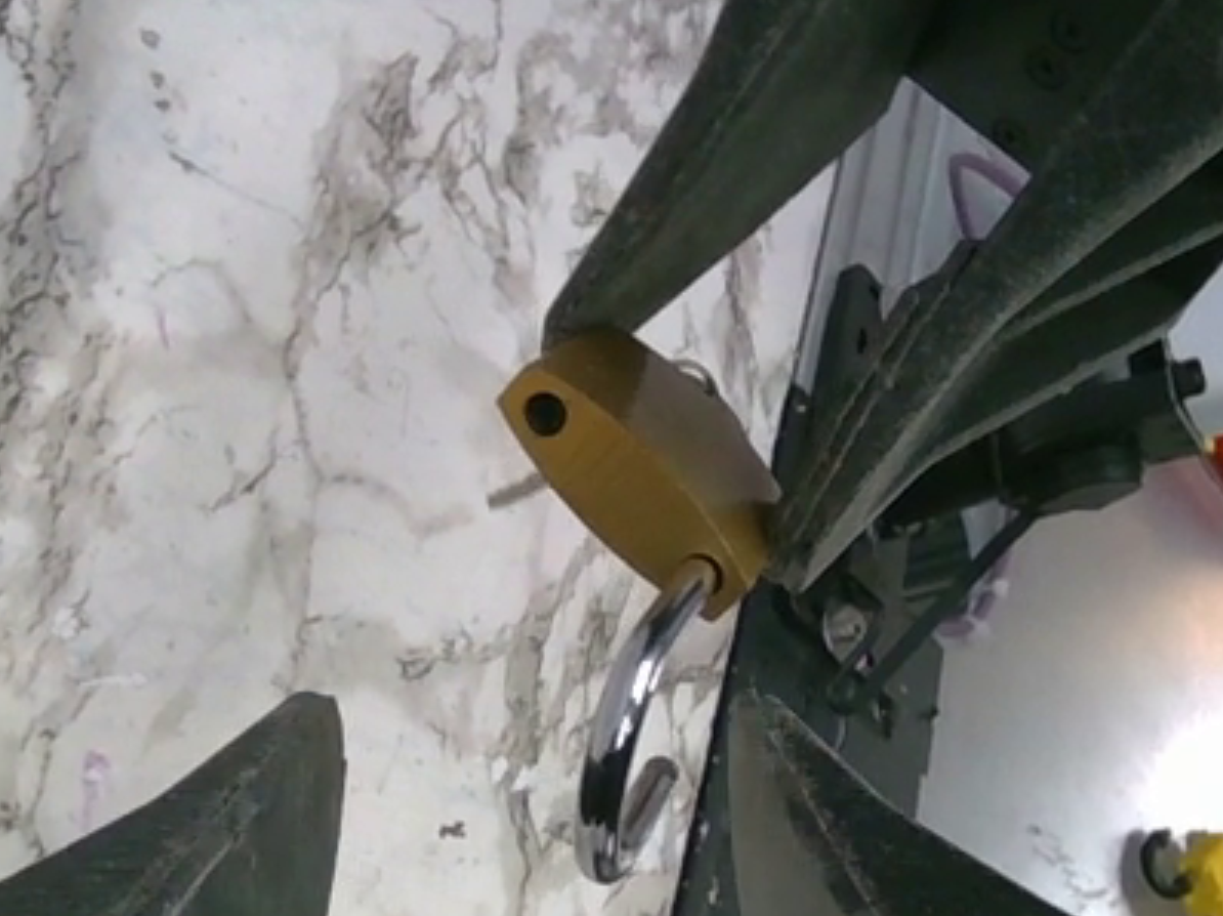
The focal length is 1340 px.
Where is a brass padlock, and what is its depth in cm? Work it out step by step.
Location: (625, 428)
Endpoints: (545, 353), (762, 570)
Span in pixels = √((762 − 545)² + (570 − 353)²) = 307 px
Actual span ≈ 3.6 cm
Depth = focal length × actual span / span in pixels = 1340 × 3.6 / 307 = 15.7 cm
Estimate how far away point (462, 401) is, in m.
0.414
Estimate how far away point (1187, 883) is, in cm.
71.7
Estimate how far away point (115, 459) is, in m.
0.321
